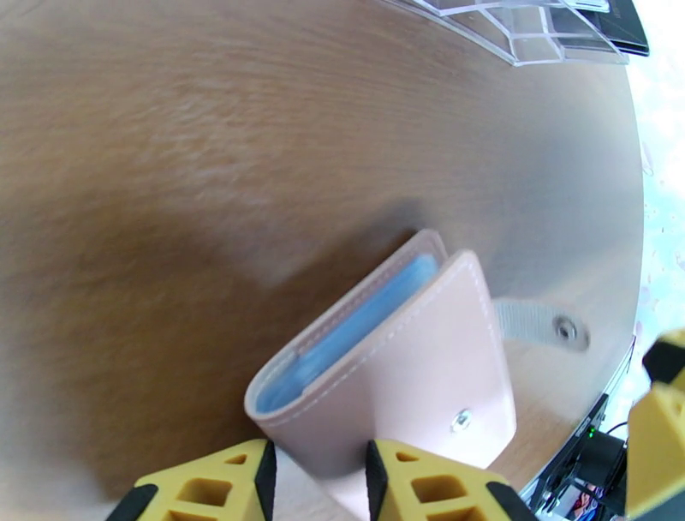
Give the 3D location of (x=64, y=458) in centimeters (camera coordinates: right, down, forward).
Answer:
(-7.1, 5.1, 6.6)

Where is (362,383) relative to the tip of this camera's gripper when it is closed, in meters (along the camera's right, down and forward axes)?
(0.007, -0.019, 0.001)

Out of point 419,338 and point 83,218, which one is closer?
point 83,218

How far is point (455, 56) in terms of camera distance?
114 millimetres

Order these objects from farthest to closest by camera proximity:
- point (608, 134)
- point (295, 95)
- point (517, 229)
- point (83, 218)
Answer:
point (608, 134) > point (517, 229) > point (295, 95) > point (83, 218)

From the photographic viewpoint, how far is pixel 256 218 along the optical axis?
8.7 cm

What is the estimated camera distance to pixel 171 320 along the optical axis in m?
0.080

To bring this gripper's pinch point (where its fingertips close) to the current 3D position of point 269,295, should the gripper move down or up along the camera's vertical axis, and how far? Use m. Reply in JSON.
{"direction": "up", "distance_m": 0.042}

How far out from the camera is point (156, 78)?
0.227 feet

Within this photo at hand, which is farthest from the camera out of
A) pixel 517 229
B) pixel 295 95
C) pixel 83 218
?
pixel 517 229

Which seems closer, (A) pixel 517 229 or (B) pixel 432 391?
(B) pixel 432 391

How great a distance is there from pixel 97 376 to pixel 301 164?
0.246 feet

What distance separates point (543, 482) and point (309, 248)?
0.314 meters

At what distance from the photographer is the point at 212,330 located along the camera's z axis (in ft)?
0.279

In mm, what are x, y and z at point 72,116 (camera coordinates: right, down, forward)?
(-59, -35, 61)

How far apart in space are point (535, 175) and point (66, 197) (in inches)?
7.20

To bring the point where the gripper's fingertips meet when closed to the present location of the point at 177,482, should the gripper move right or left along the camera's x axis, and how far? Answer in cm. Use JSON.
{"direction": "left", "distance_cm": 3.5}

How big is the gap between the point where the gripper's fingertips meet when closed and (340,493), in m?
0.020

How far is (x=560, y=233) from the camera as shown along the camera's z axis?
0.167 m

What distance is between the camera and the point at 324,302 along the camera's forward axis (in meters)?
0.099

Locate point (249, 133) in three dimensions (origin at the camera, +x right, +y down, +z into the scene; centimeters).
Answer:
(-1.9, -3.4, 8.3)

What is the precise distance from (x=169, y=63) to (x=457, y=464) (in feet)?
0.384

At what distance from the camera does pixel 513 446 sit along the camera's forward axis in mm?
177

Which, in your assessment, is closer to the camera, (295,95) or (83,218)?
(83,218)

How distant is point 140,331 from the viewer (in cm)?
7.6

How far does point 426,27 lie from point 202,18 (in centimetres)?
8.1

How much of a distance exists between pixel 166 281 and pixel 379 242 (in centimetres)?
6.0
